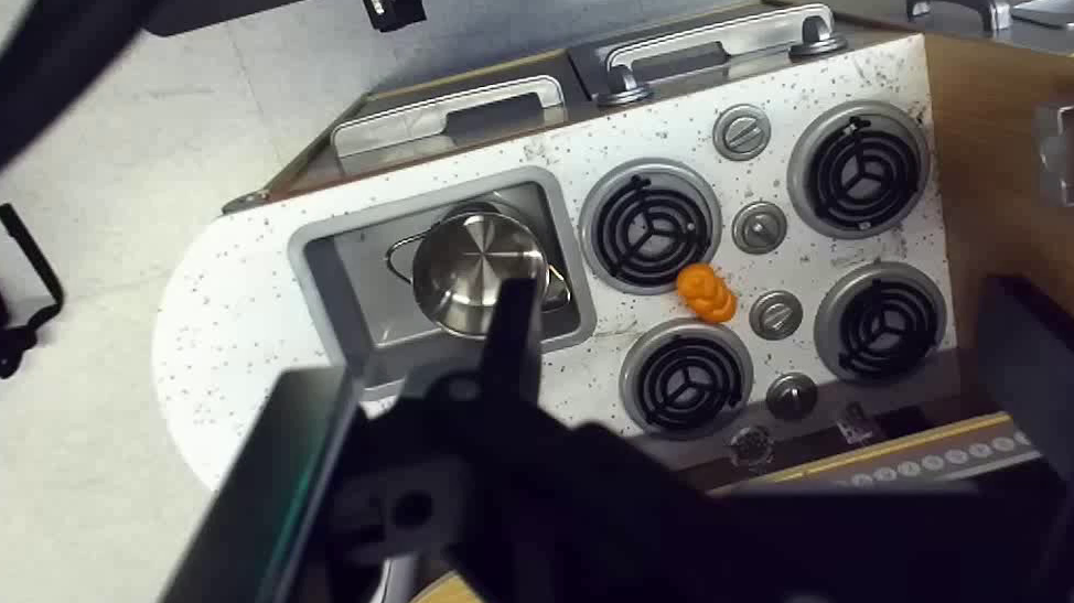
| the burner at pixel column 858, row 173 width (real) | 12.8 centimeters |
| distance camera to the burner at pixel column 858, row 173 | 74.8 centimeters |
